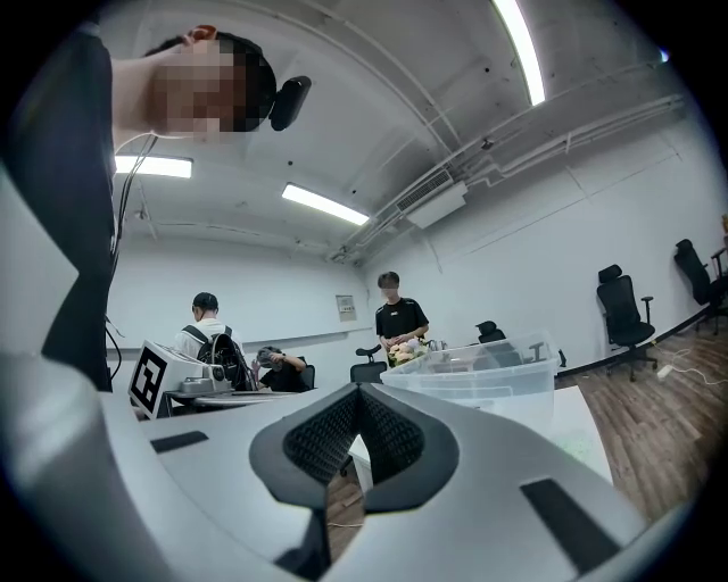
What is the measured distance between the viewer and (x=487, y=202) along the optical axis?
2.23 meters

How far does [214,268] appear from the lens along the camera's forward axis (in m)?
2.02

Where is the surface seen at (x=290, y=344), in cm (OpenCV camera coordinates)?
(-113.1, 80.7, 253.8)

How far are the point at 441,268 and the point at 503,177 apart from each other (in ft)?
5.67

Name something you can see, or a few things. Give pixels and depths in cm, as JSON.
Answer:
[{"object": "person", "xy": [399, 325], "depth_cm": 163.3}]

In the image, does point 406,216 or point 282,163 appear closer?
point 282,163

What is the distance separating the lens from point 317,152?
5.812 ft

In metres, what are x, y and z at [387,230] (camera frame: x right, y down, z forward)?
(0.493, -1.266, 3.279)

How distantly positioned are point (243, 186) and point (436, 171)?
2598mm

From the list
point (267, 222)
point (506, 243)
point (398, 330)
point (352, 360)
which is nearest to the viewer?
point (398, 330)

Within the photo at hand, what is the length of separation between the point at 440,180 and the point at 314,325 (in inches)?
117.99

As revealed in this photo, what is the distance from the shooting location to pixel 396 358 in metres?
0.98

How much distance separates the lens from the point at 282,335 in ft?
8.11

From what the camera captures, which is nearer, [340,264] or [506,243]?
[506,243]

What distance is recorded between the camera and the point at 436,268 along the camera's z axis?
9.581 ft

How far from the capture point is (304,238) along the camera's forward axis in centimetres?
289.4

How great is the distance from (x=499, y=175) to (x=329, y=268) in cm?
340.6

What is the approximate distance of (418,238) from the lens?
3194 millimetres
